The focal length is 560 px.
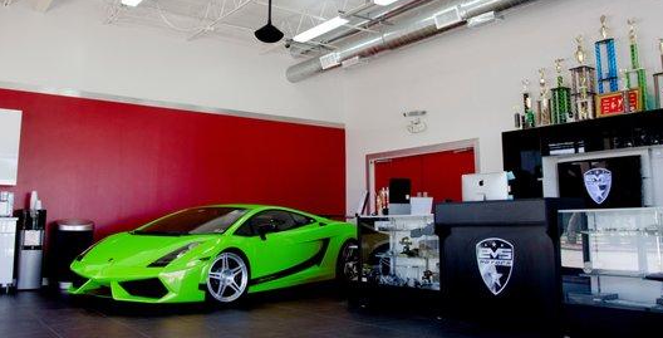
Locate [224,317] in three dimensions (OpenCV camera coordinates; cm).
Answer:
(-89, 122, 461)

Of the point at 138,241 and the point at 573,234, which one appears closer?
the point at 573,234

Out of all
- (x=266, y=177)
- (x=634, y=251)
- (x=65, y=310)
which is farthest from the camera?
(x=266, y=177)

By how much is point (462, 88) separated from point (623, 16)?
7.81 ft

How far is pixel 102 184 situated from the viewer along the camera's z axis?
7.60 metres

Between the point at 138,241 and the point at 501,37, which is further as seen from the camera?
the point at 501,37

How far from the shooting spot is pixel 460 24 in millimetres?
6546

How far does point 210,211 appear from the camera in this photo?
594cm

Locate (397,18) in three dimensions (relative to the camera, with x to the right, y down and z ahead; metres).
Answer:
(0.99, -2.26, 8.34)

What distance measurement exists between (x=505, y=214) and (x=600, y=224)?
0.63 m

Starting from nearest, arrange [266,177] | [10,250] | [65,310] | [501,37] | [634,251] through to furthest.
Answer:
1. [634,251]
2. [65,310]
3. [10,250]
4. [501,37]
5. [266,177]

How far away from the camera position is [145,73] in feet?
26.6

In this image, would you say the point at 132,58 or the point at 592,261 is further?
the point at 132,58

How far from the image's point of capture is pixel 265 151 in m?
9.24

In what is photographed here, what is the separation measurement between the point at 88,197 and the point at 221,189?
1964 mm

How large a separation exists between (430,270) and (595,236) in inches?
55.9

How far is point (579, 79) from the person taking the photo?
6525 millimetres

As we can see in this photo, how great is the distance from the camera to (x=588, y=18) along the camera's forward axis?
6.84 metres

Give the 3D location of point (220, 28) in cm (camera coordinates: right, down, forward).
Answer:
(-172, -218, 865)

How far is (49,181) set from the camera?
720 centimetres

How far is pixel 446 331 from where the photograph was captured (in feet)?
13.0

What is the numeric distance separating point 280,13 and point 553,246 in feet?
18.7

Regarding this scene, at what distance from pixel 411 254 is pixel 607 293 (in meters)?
1.68
